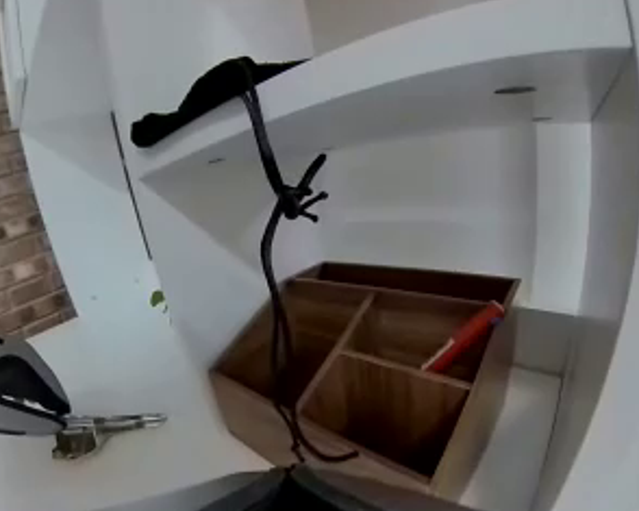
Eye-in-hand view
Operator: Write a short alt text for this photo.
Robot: Divided wooden box beneath a white shelf
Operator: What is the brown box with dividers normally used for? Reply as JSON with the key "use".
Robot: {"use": "storing and organising small items"}
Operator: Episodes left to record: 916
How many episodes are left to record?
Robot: 916 episodes
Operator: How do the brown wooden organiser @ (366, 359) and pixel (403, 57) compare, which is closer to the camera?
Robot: pixel (403, 57)
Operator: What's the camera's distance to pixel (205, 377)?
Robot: 255 mm
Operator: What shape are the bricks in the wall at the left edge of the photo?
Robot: Rectangular
